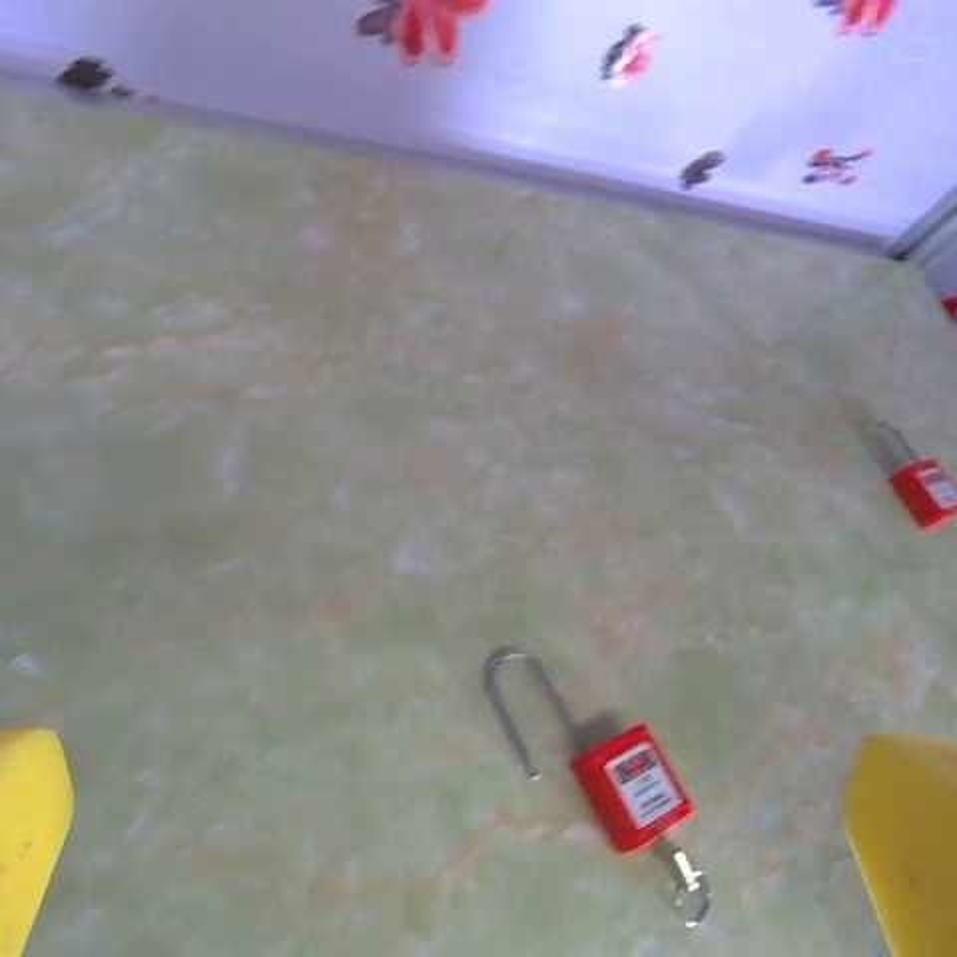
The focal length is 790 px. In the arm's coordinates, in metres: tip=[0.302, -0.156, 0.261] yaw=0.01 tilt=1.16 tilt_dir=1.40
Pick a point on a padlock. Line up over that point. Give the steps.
Padlock: pixel (631, 786)
Spot straight below the gripper: (194, 915)
Error right in the image ≈ 0.180 m
Error up in the image ≈ 0.059 m
Image right, in the arm's axes = (cos(yaw), sin(yaw)) = (cos(0.01), sin(0.01)) = (1.000, 0.010)
Image up, in the arm's axes = (-sin(yaw), cos(yaw)) = (-0.010, 1.000)
Move = error right × image right + error up × image up = 0.180 × (1.000, 0.010) + 0.059 × (-0.010, 1.000) = (0.179, 0.061) m
Target = tip + move = (0.302, -0.156) + (0.179, 0.061) = (0.481, -0.095) m
Distance to move = √(0.179² + 0.061²) = 0.189 m
Lined up before moving (within 0.02 m)? 0.189 ≥ 0.02, so no
